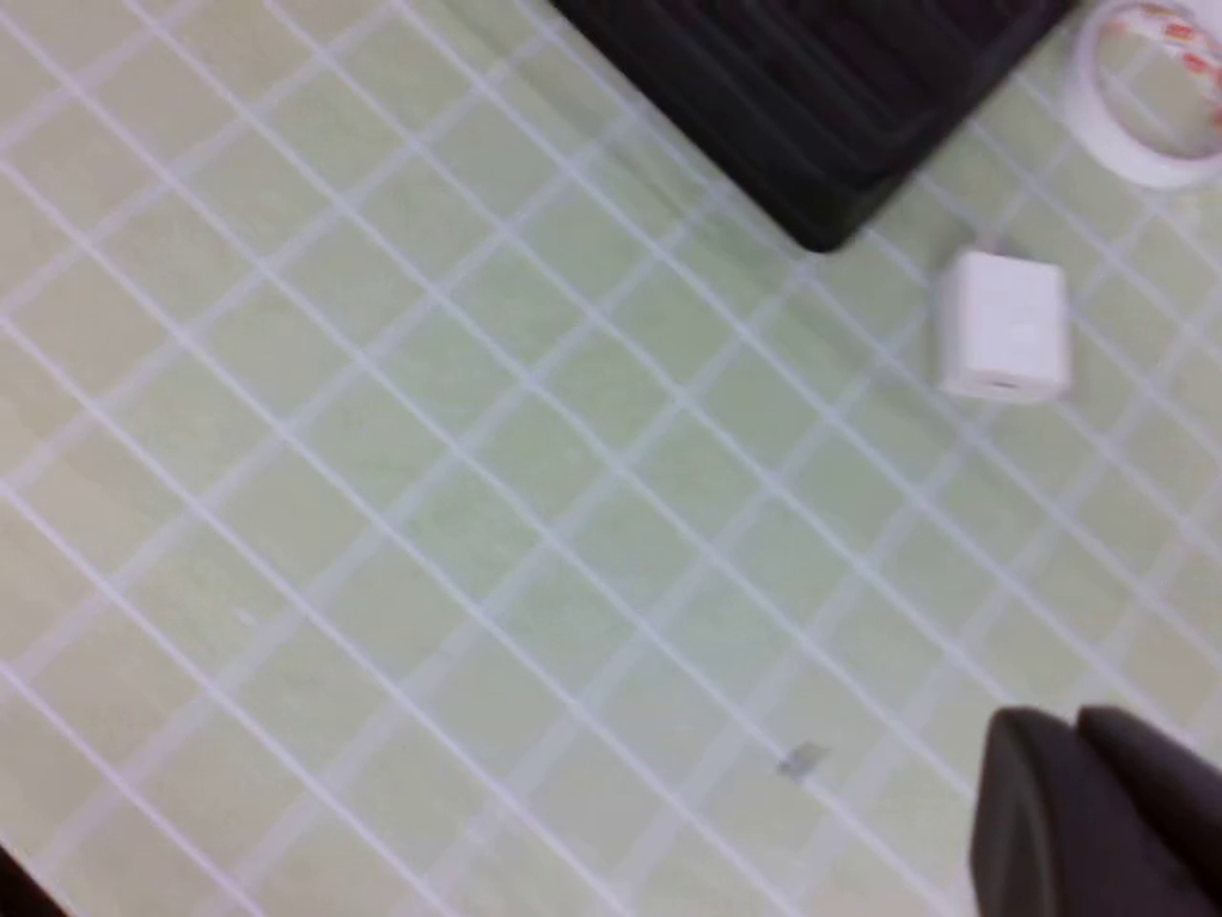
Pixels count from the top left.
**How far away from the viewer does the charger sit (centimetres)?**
47.5 cm

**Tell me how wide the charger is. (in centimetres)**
5.2 cm

